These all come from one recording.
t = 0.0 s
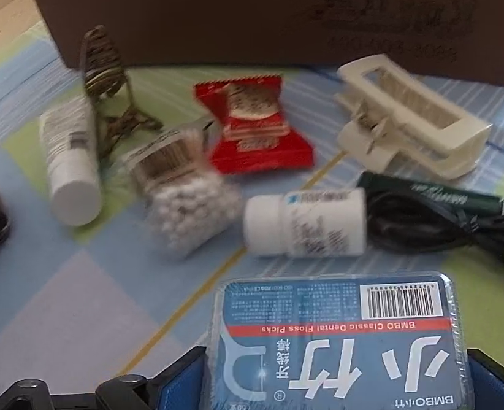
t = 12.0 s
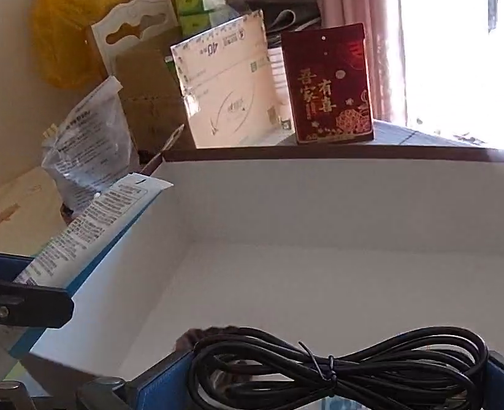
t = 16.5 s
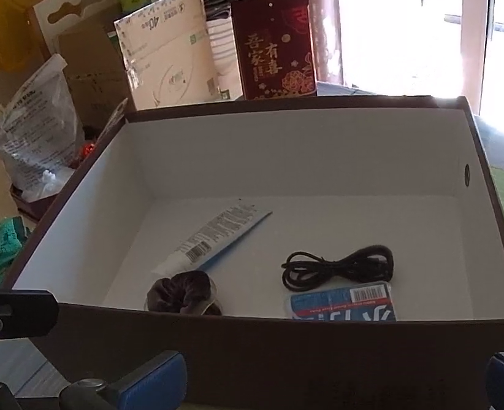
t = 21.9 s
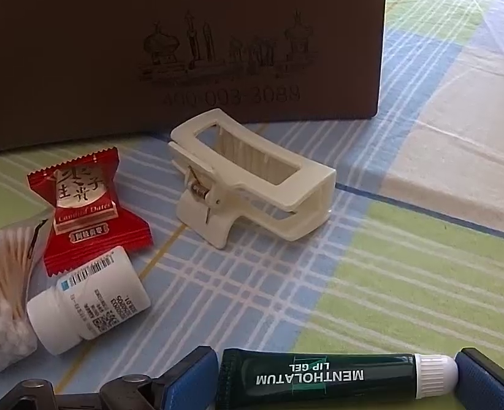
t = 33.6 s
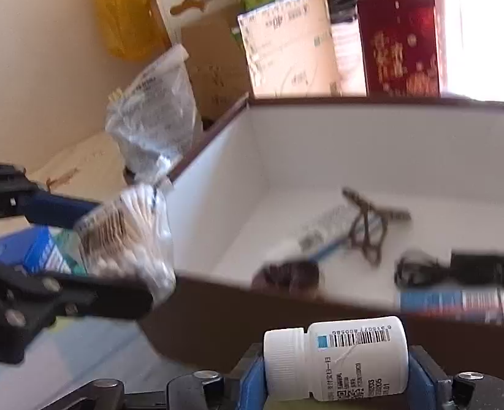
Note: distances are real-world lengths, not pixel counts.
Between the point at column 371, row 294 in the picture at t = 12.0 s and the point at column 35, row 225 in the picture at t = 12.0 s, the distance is 1094 millimetres.
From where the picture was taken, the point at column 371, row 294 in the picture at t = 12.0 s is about 360 millimetres away.
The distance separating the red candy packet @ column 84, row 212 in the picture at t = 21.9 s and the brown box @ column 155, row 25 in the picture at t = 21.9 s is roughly 91 millimetres.
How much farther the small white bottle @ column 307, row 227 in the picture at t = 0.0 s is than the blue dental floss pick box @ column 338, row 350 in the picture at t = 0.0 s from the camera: 72 millimetres.
